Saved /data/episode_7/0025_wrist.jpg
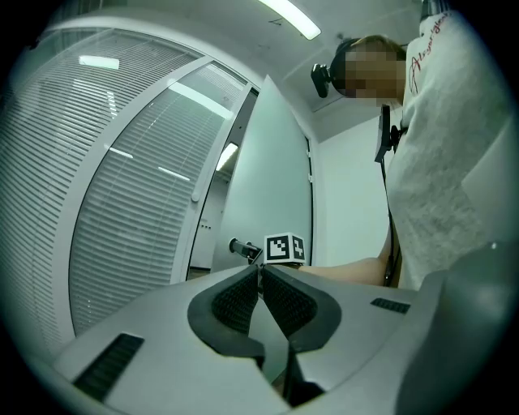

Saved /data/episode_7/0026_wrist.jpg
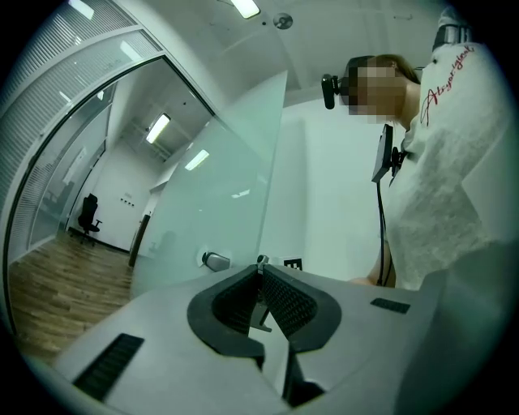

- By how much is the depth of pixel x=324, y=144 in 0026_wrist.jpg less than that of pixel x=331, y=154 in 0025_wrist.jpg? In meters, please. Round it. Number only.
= 0.6
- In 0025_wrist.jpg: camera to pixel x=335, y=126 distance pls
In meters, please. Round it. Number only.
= 1.5
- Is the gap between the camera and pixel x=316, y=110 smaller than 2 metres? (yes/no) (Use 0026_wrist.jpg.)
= Yes
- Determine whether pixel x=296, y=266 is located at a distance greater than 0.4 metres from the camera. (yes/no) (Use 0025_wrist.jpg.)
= No
